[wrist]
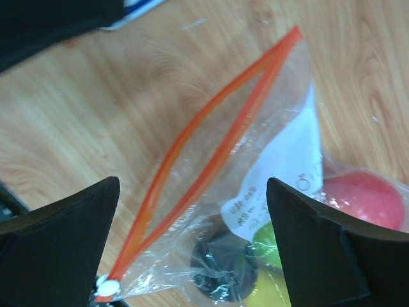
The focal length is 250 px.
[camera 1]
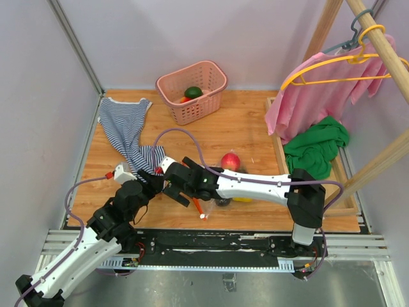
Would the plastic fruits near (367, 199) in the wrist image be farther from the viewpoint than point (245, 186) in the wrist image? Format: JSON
{"result": true}
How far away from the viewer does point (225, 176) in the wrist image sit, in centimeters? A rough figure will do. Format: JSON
{"result_cm": 18}
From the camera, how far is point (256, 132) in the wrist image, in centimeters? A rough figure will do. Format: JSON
{"result_cm": 17}
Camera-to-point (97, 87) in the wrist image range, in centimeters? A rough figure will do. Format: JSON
{"result_cm": 21}
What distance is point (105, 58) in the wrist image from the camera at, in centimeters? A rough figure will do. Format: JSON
{"result_cm": 21}
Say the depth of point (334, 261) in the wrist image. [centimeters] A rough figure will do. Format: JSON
{"result_cm": 7}
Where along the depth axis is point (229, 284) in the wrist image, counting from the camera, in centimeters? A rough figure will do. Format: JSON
{"result_cm": 22}
